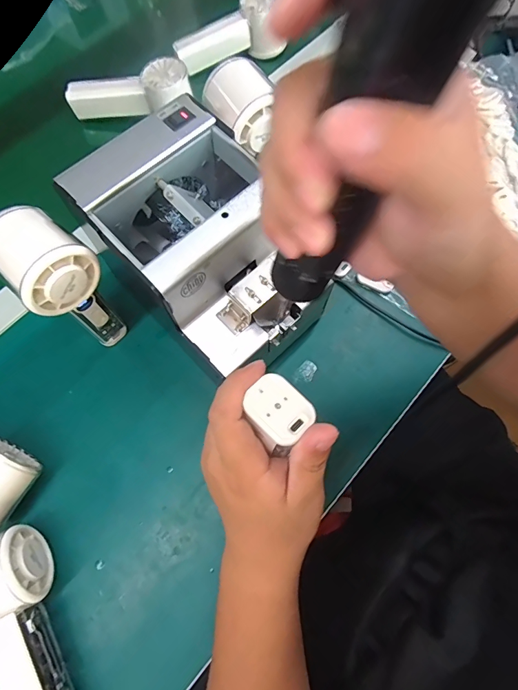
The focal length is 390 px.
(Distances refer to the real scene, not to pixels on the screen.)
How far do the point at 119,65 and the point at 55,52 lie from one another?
0.117 metres

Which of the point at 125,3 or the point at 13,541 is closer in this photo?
the point at 13,541

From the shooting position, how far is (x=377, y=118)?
0.107m

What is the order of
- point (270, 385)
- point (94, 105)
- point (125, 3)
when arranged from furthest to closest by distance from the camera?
point (125, 3), point (94, 105), point (270, 385)

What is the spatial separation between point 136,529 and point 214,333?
0.184m

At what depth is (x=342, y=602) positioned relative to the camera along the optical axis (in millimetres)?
375

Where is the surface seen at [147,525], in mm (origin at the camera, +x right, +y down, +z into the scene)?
(-96, 156, 336)

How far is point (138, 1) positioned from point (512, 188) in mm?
750

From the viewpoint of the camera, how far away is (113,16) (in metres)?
0.728

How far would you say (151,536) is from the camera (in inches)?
13.11

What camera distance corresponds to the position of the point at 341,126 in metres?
0.108

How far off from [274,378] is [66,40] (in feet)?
2.811

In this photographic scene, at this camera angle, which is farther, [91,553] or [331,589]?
[331,589]

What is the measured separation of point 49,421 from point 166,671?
0.232 meters

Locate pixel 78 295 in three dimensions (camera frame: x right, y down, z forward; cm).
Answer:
(-13.3, -3.6, 28.9)

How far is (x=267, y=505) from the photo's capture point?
226 millimetres

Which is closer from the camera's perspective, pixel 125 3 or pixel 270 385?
pixel 270 385

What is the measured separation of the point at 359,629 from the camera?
31.5cm

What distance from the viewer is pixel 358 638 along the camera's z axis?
1.013 feet

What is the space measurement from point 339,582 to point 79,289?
1.187 ft

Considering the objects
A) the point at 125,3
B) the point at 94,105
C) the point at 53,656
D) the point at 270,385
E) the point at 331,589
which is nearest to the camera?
the point at 270,385

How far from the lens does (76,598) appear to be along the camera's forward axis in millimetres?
314

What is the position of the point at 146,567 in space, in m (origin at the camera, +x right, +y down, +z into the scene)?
(-0.094, 0.186, 0.325)
